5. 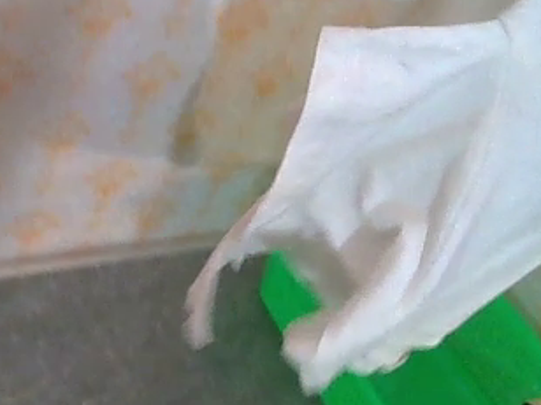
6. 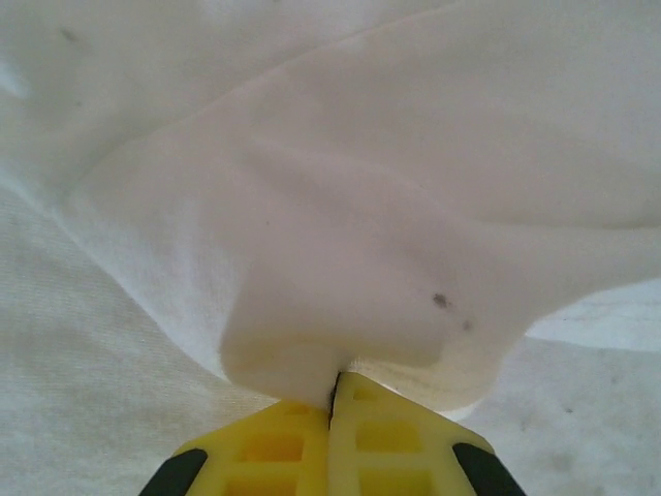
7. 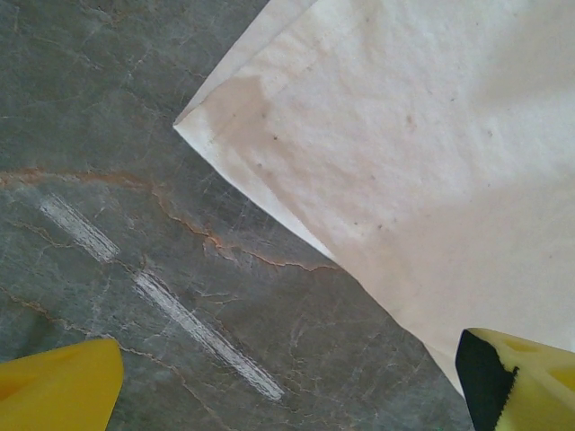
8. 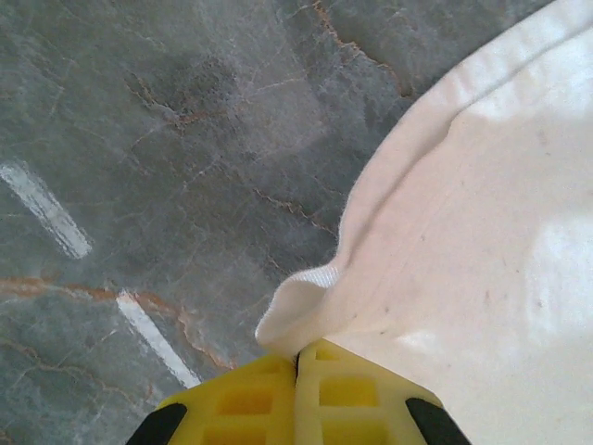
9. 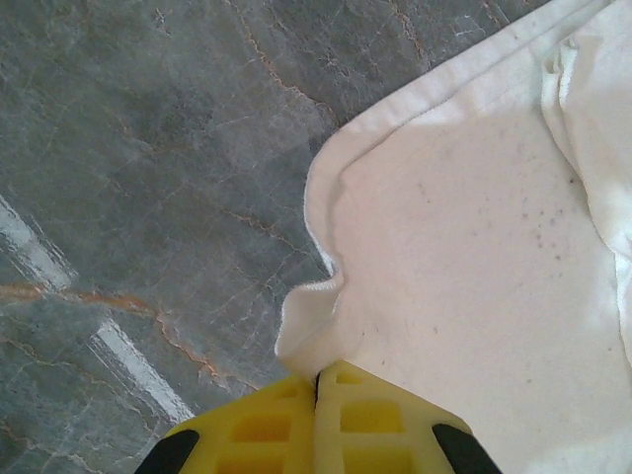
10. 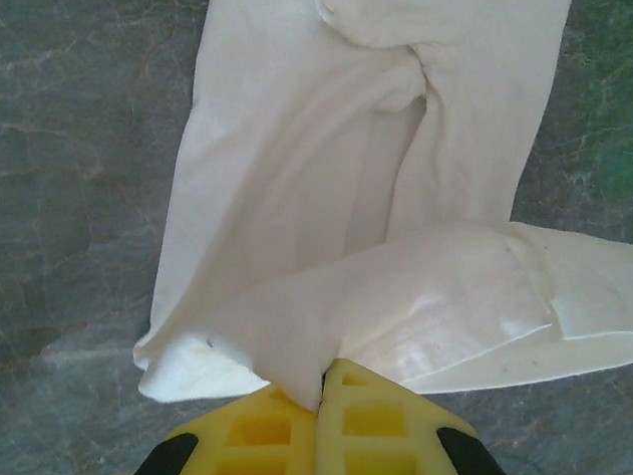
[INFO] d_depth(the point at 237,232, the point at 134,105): 32 mm
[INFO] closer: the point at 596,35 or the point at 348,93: The point at 348,93
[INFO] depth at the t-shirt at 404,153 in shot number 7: 186 mm
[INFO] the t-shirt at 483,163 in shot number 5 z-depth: 366 mm
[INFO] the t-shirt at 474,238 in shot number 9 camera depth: 215 mm
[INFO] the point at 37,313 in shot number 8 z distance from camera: 123 mm
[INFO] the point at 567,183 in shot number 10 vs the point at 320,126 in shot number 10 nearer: The point at 320,126 in shot number 10
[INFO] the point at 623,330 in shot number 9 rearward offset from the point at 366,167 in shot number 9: 102 mm
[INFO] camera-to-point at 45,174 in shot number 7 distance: 152 mm
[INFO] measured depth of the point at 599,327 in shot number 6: 118 mm
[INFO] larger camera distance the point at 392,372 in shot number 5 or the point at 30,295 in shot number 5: The point at 392,372 in shot number 5
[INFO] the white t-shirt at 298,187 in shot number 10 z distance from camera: 227 mm
